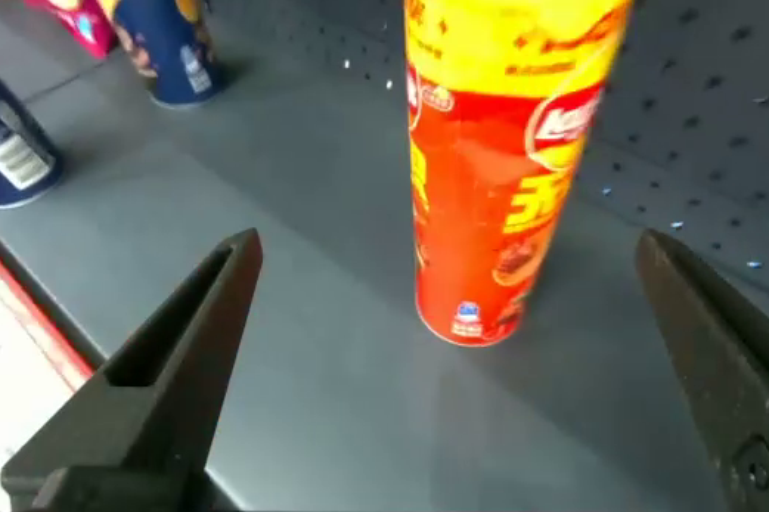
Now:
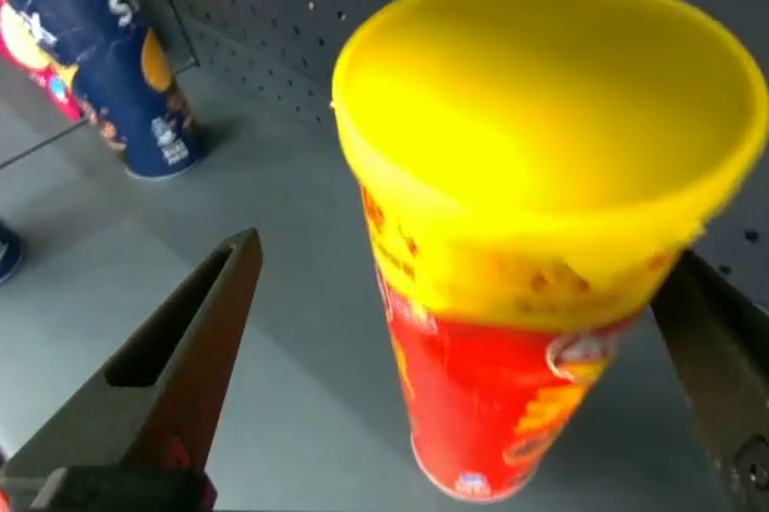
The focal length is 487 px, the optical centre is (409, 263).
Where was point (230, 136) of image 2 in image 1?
[247, 72]
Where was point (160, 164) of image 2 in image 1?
[187, 92]
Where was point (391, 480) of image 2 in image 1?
[399, 337]
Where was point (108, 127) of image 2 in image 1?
[142, 55]
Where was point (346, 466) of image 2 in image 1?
[360, 327]
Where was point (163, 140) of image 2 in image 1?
[189, 69]
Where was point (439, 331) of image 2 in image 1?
[446, 110]
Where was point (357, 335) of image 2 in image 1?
[367, 230]
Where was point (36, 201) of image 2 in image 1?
[73, 125]
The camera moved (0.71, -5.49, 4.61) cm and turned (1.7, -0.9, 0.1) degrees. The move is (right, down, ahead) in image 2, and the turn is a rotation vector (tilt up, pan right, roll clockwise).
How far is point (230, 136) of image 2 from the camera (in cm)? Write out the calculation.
In image 1: (247, 72)
Lens distortion: small
Without the rotation = (247, 72) rotated by (-1.7, 0.9, -0.1) degrees = (257, 90)
Shift in y = 90 - 136 = -46 px
Pixels from centre = 90 - 263 = -173 px
Depth = (focal length × move down - pixels from centre × move ahead) / shift = (487 × (-5.49) - (-173) × 4.61) / (-46) = (-2673.63 - (-797.53)) / (-46) = -1876.1 / (-46) = 40.8 cm
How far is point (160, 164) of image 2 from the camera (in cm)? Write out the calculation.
In image 1: (187, 92)
Lens distortion: small
Without the rotation = (187, 92) rotated by (-1.7, 0.9, -0.1) degrees = (198, 110)
Shift in y = 110 - 164 = -54 px
Pixels from centre = 110 - 263 = -153 px
Depth = (focal length × move down - pixels from centre × move ahead) / shift = (487 × (-5.49) - (-153) × 4.61) / (-54) = (-2673.63 - (-705.33)) / (-54) = -1968.3 / (-54) = 36.4 cm
